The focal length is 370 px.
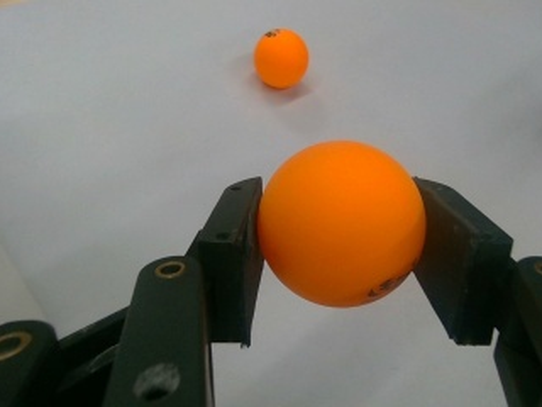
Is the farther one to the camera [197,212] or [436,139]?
[436,139]

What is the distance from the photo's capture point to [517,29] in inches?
14.28

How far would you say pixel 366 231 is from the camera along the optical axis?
78 mm

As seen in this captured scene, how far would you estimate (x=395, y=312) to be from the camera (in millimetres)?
197

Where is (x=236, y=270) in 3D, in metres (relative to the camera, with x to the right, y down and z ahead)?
(-0.007, 0.014, 0.076)

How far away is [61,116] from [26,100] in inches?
1.05

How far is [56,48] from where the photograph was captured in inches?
10.92

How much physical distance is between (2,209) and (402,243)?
0.22m

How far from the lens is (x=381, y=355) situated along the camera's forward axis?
0.18 m

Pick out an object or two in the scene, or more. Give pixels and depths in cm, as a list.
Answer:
- held orange ball (341, 223): 7.8 cm

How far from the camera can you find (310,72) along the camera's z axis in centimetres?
29.4

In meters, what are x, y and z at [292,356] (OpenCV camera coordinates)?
(0.011, 0.076, 0.181)

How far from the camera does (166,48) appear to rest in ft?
0.95

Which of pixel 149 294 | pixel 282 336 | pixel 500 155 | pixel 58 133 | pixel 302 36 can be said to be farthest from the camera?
pixel 302 36

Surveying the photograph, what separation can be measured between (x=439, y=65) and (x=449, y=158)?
108 millimetres

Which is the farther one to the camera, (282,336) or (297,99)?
(297,99)

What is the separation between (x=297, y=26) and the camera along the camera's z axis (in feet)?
1.06
